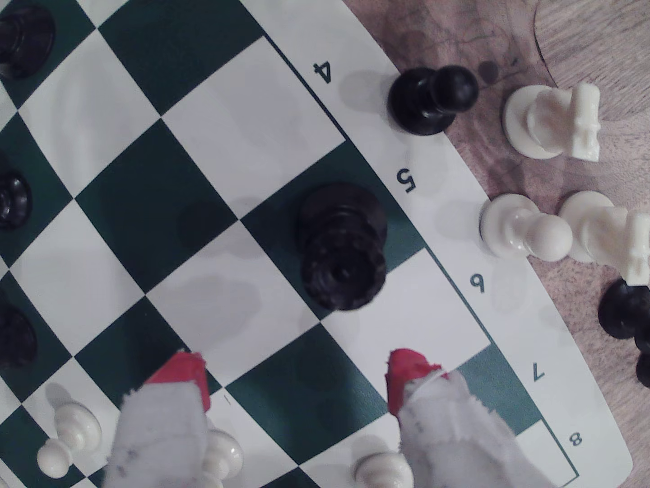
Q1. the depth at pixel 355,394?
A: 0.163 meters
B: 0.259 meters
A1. A

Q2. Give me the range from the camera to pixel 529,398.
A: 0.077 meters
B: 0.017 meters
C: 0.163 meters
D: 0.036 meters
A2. C

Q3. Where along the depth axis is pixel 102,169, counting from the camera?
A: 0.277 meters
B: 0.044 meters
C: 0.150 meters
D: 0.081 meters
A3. C

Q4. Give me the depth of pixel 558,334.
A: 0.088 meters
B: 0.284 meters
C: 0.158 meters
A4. C

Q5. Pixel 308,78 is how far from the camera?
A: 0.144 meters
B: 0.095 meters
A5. A

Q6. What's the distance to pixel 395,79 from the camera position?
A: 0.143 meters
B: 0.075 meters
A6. A

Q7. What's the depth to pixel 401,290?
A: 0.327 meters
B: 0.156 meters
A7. B

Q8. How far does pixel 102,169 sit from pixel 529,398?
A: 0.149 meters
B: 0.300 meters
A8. A

